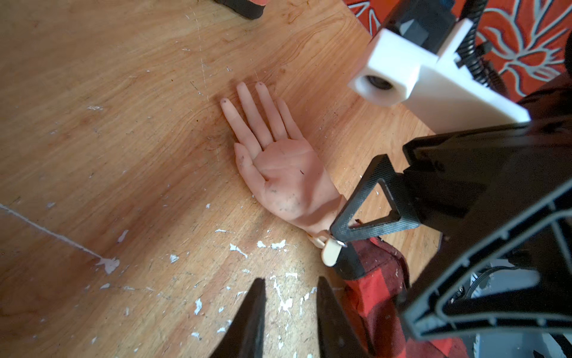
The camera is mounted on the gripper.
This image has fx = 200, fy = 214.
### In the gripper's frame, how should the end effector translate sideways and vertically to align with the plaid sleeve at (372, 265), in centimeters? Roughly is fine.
Right: 8cm; down: 7cm

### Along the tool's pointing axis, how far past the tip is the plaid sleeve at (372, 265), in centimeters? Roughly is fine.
7cm

